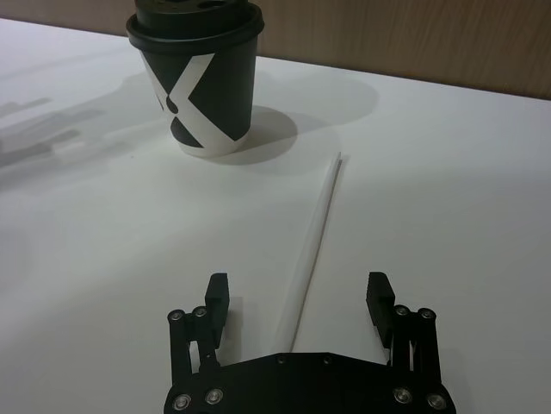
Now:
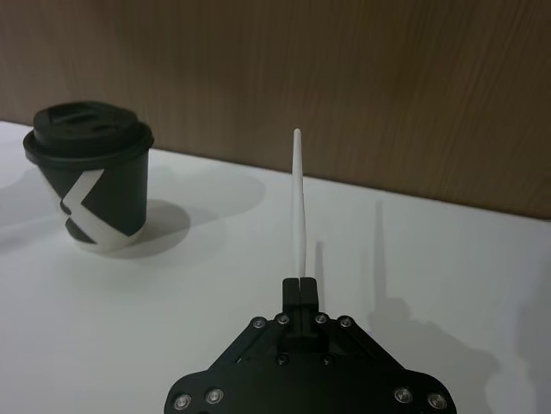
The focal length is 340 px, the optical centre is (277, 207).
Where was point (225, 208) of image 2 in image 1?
[335, 115]
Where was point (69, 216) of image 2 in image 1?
[175, 116]
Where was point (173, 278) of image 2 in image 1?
[283, 186]
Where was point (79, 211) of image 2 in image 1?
[186, 107]
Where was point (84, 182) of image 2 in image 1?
[192, 71]
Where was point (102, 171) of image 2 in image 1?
[211, 56]
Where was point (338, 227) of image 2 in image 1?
[475, 139]
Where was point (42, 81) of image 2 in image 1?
out of view
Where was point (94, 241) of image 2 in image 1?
[200, 145]
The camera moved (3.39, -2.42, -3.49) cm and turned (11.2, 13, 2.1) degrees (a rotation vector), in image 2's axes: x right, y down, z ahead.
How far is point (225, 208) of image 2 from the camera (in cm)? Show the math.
Same point in image 1: (335, 115)
Lens distortion: small
Without the rotation = (335, 115) rotated by (-11.2, -13, -2.1) degrees = (254, 184)
Shift in x = 254 - 225 = 29 px
Pixels from centre = 254 - 277 = -23 px
Depth = (focal length * move right - pixels from centre * move ahead) / shift = (340 * 3.39 - (-23) * (-3.49)) / 29 = (1152.6 - 80.27) / 29 = 1072.33 / 29 = 37.0 cm
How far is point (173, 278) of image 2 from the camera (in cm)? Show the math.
Same point in image 1: (283, 186)
Lens distortion: small
Without the rotation = (283, 186) rotated by (-11.2, -13, -2.1) degrees = (205, 255)
Shift in x = 205 - 173 = 32 px
Pixels from centre = 205 - 277 = -72 px
Depth = (focal length * move right - pixels from centre * move ahead) / shift = (340 * 3.39 - (-72) * (-3.49)) / 32 = (1152.6 - 251.28) / 32 = 901.32 / 32 = 28.2 cm
